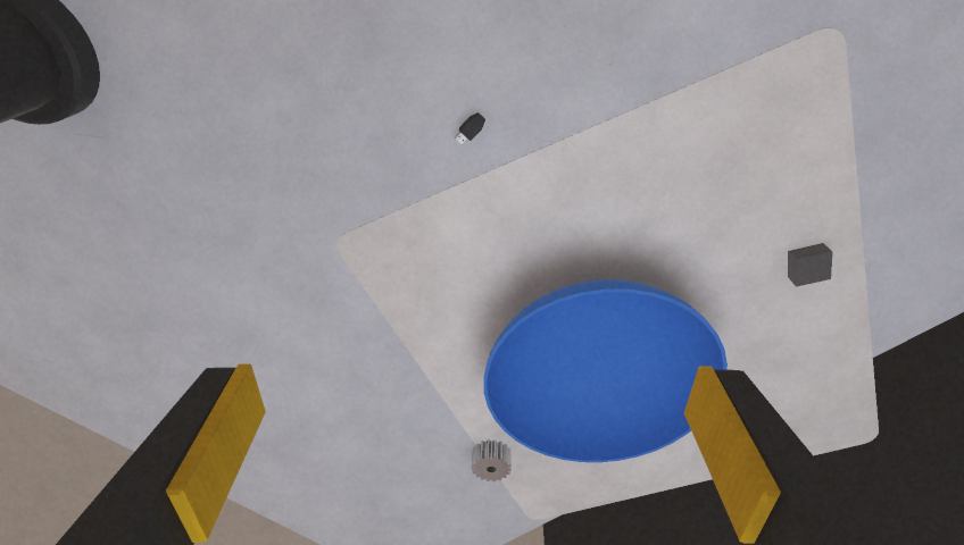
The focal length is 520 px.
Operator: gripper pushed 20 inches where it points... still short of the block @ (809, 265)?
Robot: no
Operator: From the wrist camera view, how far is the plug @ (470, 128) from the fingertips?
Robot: 11.2 inches away.
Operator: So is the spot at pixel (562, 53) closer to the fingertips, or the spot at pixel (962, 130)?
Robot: Closest is the spot at pixel (562, 53).
